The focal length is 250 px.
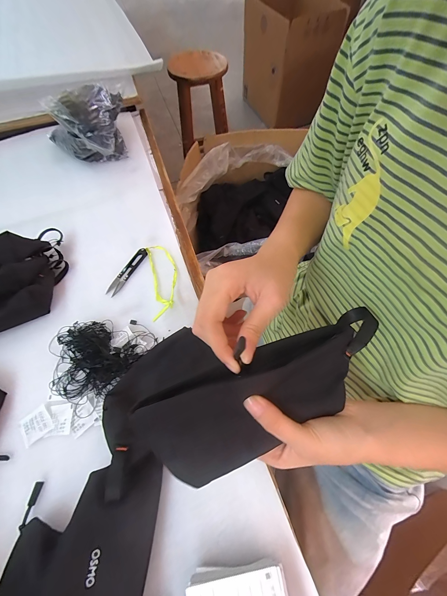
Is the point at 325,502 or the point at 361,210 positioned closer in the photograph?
the point at 361,210

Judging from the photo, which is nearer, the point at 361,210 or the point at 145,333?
the point at 361,210

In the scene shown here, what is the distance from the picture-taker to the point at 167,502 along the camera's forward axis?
0.288m

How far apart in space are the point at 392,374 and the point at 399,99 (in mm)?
233

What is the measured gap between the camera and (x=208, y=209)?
102.8cm

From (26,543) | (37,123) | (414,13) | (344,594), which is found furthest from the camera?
(37,123)

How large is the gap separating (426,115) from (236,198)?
3.063ft

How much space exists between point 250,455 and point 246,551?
16.1cm

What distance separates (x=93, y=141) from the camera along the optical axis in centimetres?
54.0

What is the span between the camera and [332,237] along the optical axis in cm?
26.9

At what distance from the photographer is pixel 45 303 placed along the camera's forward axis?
41.0 cm

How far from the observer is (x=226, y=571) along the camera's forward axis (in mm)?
255

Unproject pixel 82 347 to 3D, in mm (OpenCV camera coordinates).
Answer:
(-200, 70, 355)

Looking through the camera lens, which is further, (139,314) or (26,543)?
(139,314)

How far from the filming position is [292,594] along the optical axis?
0.260m

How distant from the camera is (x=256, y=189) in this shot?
1.085 meters

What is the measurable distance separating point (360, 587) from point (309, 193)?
529 mm

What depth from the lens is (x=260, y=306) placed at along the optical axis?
0.205 meters

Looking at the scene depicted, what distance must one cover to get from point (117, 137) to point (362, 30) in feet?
1.787

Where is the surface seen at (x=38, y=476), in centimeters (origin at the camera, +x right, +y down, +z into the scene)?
(-23.2, 22.4, 31.6)

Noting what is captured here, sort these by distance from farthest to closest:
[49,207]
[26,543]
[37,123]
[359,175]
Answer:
[37,123] > [49,207] > [26,543] > [359,175]

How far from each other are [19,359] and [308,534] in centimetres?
48.8

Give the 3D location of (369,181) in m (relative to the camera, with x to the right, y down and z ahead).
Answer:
(0.126, -0.101, 0.217)
